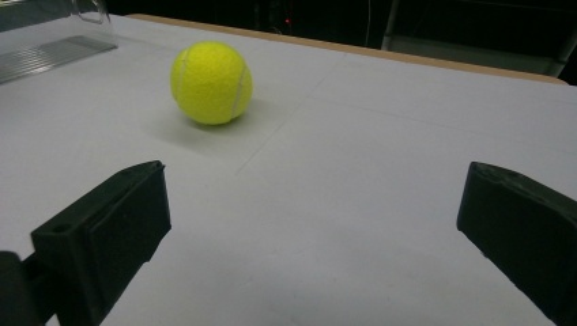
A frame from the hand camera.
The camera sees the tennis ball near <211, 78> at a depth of 21.4 cm.
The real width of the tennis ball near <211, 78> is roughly 6.1 cm.
